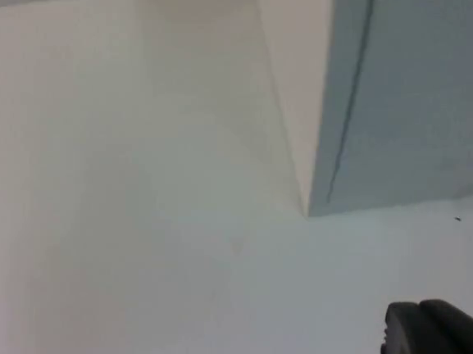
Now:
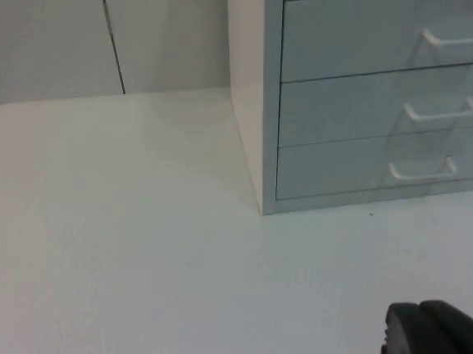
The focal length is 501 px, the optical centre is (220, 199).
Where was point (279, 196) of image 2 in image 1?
[332, 199]
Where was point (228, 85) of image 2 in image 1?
out of view
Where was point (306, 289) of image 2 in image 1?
[365, 343]
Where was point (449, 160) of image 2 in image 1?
out of view
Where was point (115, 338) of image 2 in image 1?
out of view
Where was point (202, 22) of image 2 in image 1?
out of view
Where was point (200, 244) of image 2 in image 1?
[225, 264]
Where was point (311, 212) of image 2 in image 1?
[374, 210]
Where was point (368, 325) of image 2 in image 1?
out of view
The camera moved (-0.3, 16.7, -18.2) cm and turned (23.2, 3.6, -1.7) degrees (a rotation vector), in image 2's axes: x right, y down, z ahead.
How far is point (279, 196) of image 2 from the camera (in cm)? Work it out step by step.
Match in image 1: (332, 199)
Lens distortion: small
Corrected for the turn = (332, 199) rotated by (-23.2, -3.6, 1.7) degrees = (304, 416)
Parallax in y = 416 - 196 = 220 px
Pixels from centre = 416 - 199 = 217 px
Depth = (focal length * move down - pixels from centre * move ahead) / parallax = (501 * 16.7 - 217 * (-18.2)) / 220 = (8366.7 - (-3949.4)) / 220 = 12316.1 / 220 = 56.0 cm
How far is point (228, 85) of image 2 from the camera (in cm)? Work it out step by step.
Match in image 1: out of view, so can't triangulate
Depth by eye: about 79.4 cm
